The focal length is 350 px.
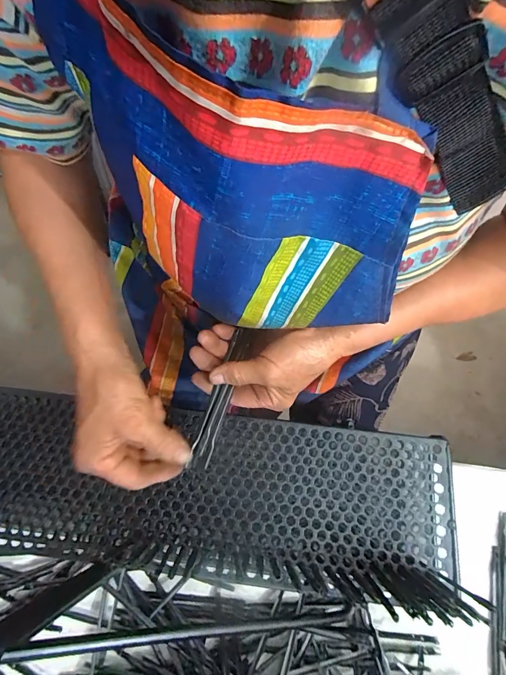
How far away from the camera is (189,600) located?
0.37 metres

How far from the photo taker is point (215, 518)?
0.32 meters

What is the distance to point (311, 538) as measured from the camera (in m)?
0.31

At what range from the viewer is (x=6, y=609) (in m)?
0.37

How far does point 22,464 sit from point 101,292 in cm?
19.2

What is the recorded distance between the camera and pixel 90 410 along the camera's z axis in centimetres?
26.0

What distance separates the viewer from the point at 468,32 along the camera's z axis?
128mm

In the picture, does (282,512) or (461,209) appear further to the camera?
(282,512)

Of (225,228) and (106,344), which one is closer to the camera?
(225,228)

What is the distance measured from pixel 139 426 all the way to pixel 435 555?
0.929ft

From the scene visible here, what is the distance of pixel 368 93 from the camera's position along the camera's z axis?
146 millimetres

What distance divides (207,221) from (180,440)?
0.584 ft

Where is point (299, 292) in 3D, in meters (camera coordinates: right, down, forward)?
(0.034, -0.033, 0.249)

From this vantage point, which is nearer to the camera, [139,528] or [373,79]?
[373,79]

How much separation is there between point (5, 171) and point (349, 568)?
451mm

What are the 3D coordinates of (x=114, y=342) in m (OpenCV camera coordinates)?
(-0.112, 0.004, 0.280)

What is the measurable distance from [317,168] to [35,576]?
477 mm

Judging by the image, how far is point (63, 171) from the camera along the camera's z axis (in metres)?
0.29

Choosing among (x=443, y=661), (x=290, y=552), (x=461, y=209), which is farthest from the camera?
(x=443, y=661)

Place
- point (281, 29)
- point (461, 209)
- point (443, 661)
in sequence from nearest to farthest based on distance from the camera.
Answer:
point (281, 29), point (461, 209), point (443, 661)

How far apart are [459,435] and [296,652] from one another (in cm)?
77.3

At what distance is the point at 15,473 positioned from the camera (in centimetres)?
33.4

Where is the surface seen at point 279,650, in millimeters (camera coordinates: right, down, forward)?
(26, 308, 340)
